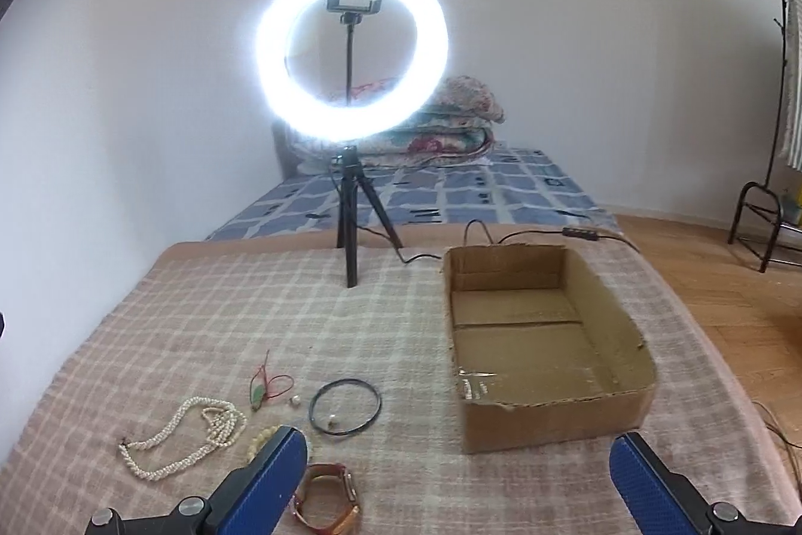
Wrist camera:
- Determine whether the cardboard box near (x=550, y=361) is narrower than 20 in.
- Yes.
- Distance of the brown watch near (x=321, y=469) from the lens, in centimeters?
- 26.2 cm.
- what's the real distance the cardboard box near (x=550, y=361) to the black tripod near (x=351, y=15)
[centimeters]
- 48.9 cm.
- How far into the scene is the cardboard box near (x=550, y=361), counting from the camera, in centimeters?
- 37.3 cm.
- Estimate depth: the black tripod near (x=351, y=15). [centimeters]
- 33.1 cm.
